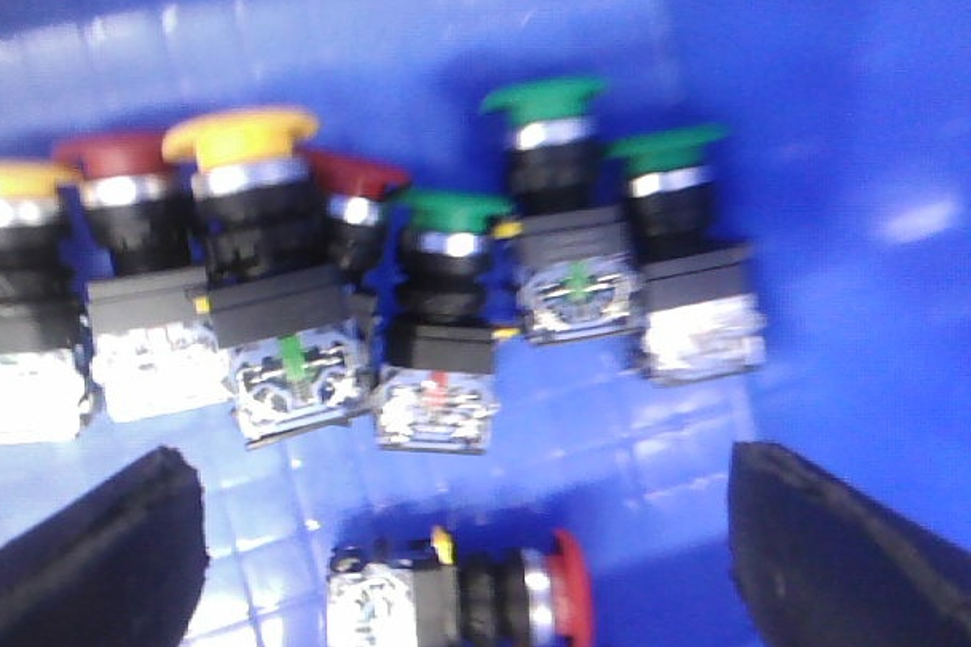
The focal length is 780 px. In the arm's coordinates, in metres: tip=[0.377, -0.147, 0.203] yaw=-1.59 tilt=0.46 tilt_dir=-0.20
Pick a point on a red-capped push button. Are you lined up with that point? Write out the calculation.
Red-capped push button: at (345, 176)
Where the gripper would land: (408, 461)
Offset right in the image ≈ -0.024 m
Offset up in the image ≈ 0.082 m
Image right, in the arm's axes = (cos(yaw), sin(yaw)) = (cos(-1.59), sin(-1.59)) = (-0.019, -1.000)
Image up, in the arm's axes = (-sin(yaw), cos(yaw)) = (1.000, -0.019)
Move = offset right * image right + offset up * image up = -0.024 * (-0.019, -1.000) + 0.082 * (1.000, -0.019) = (0.082, 0.022) m
New position = tip + move = (0.377, -0.147) + (0.082, 0.022) = (0.459, -0.125) m
Length of the move = sqrt(0.082^2 + 0.022^2) = 0.085 m
Lined up (within 0.02 m)? 0.085 >= 0.02, so no
